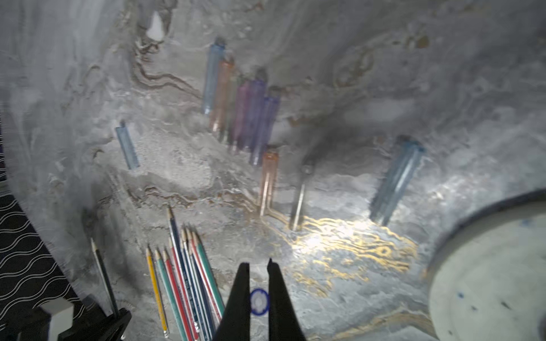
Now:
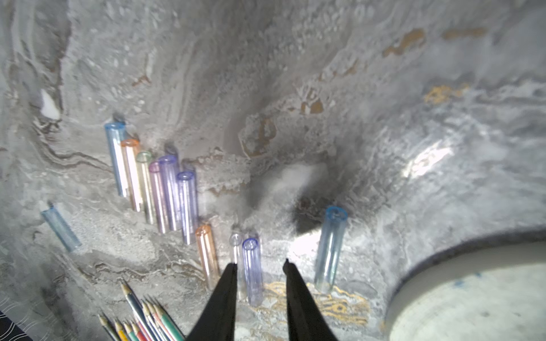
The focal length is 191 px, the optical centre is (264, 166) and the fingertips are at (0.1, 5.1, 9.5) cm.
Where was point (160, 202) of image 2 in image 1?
[238, 124]
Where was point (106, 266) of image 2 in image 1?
[156, 190]
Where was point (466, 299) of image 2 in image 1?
[530, 239]
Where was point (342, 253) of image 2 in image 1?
[404, 193]
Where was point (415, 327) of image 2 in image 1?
[465, 268]
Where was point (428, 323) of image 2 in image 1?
[482, 263]
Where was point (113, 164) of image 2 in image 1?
[203, 84]
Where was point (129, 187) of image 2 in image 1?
[212, 107]
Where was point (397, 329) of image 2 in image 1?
[445, 268]
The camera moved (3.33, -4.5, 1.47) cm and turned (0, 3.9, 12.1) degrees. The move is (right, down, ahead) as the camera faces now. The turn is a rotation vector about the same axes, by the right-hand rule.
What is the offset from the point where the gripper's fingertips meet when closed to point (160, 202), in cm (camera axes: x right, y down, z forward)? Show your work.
Same point in image 1: (238, 124)
Lens distortion: small
Without the rotation = (238, 124) rotated by (0, -3.9, -12.1) degrees = (216, 131)
Shift in y = 131 - 202 = -71 px
Pixels from centre = 131 - 166 = -35 px
Depth = (focal length * move down - pixels from centre * move ahead) / shift = (191 * (-4.5) - (-35) * 1.47) / (-71) = (-859.5 - (-51.45)) / (-71) = -808.05 / (-71) = 11.4 cm
Right of the camera = (x - centre x) * depth / focal length = (160 - 264) * 11.4 / 191 = -6.2 cm
Down from the camera = (y - centre y) * depth / focal length = (202 - 166) * 11.4 / 191 = 2.1 cm
From the fingertips = (right, down, depth) - fingertips = (-6.2, 2.1, 11.4) - (0.1, 5.1, 9.5) = (-6.3, -3.0, 1.9) cm
Between the fingers? no
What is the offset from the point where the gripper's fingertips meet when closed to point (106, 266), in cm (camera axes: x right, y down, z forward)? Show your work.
Same point in image 1: (156, 190)
Lens distortion: small, but non-square pixels can throw off triangulation
Depth: about 20.2 cm
Right of the camera: about -16.7 cm
Down from the camera: about 9.8 cm
From the fingertips = (right, down, depth) - fingertips = (-16.7, 9.8, 20.2) - (0.1, 5.1, 9.5) = (-16.8, 4.7, 10.7) cm
Between the fingers? no
